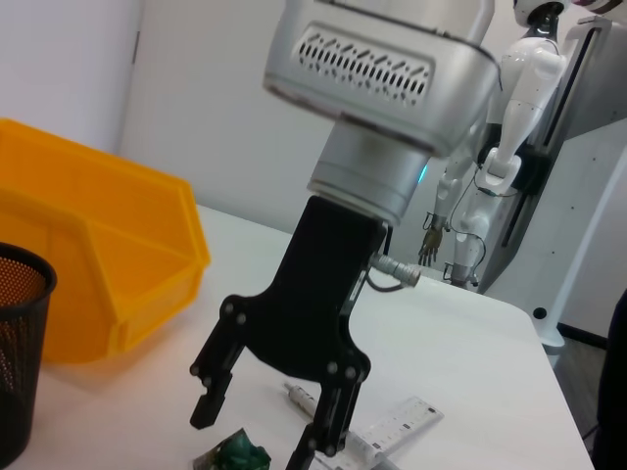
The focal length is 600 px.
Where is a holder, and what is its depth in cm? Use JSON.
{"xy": [15, 343], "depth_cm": 30.2}
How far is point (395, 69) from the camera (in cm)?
24.2
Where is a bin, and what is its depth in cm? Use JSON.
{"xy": [99, 265], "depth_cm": 38.0}
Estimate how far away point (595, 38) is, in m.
1.815
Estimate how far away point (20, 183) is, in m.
0.532
